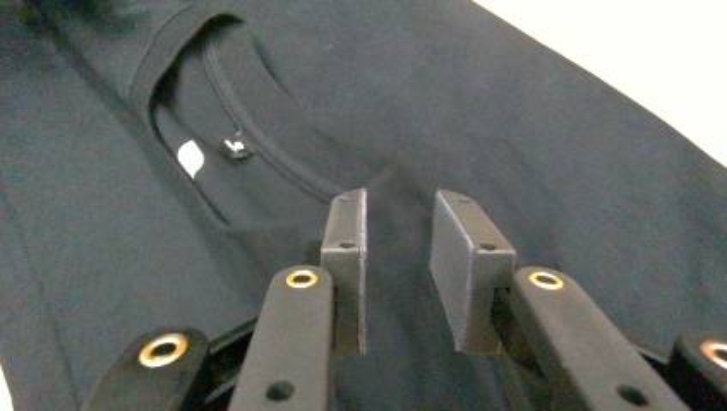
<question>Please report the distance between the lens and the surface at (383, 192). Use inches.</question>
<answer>Roughly 7.6 in.</answer>
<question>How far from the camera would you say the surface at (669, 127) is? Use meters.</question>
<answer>Roughly 0.205 m.</answer>
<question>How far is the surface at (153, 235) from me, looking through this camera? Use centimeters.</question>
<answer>Roughly 18.4 cm.</answer>
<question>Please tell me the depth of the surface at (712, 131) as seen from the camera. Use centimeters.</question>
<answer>Roughly 21.7 cm.</answer>
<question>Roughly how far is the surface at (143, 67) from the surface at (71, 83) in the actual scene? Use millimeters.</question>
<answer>Roughly 62 mm.</answer>
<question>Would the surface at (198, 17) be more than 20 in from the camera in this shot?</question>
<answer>No.</answer>
